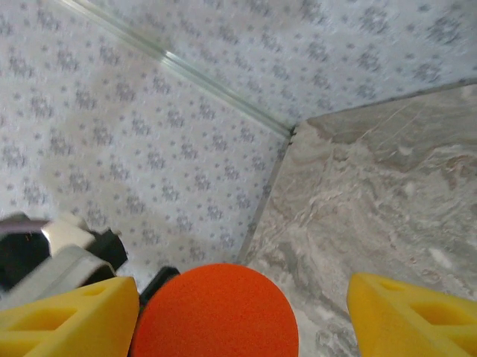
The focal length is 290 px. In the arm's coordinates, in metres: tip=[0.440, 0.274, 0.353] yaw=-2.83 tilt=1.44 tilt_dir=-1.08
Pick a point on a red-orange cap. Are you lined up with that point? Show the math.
Red-orange cap: at (218, 310)
Going straight down, the gripper lands at: (253, 292)
Offset right in the image ≈ -0.009 m
Offset up in the image ≈ -0.005 m
Image right, in the arm's axes = (cos(yaw), sin(yaw)) = (cos(-2.83), sin(-2.83)) = (-0.952, -0.307)
Image up, in the arm's axes = (-sin(yaw), cos(yaw)) = (0.307, -0.952)
Move = offset right × image right + offset up × image up = -0.009 × (-0.952, -0.307) + (-0.005) × (0.307, -0.952) = (0.007, 0.008) m
Goal = tip + move = (0.440, 0.274) + (0.007, 0.008) = (0.447, 0.282) m
Distance to move = √(0.007² + 0.008²) = 0.011 m
Lined up (within 0.02 m)? 0.011 < 0.02, so yes
